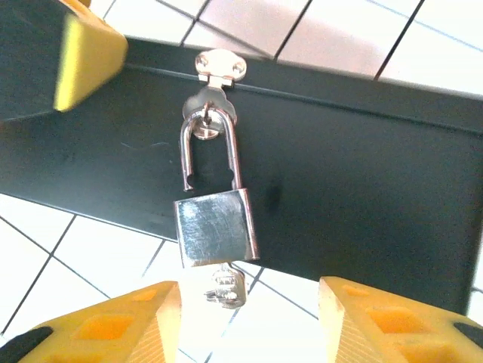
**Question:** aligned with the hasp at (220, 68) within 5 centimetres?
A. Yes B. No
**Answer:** B

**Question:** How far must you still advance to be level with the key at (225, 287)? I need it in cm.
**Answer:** 1.3 centimetres

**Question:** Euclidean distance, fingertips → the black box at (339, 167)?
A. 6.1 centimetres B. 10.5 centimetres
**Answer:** A

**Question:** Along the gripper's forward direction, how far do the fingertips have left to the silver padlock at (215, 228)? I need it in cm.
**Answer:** 1.8 centimetres

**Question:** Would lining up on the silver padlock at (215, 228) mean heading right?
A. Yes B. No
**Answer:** B

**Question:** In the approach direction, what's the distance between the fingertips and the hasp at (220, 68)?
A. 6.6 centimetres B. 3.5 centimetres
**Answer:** A

